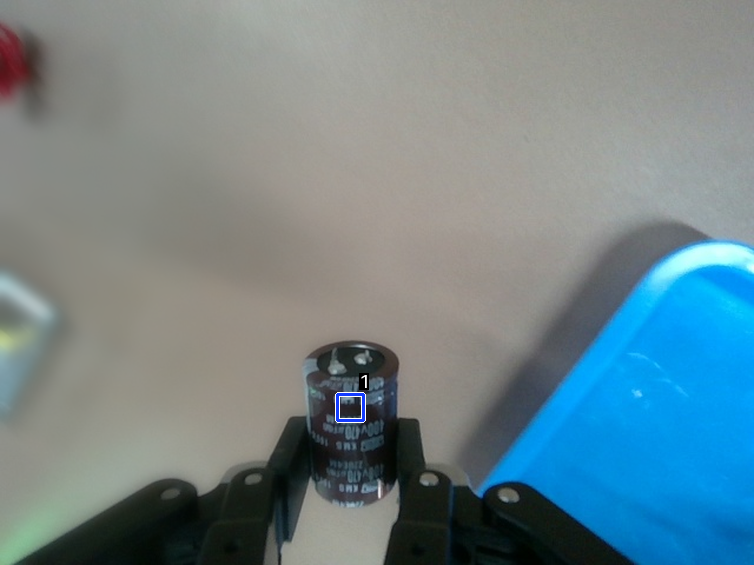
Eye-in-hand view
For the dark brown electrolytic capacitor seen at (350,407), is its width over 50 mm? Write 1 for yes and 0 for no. 0
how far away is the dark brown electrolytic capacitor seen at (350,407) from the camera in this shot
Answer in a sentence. It's about 135 mm away.
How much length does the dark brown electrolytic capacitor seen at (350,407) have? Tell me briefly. Approximately 53 mm.
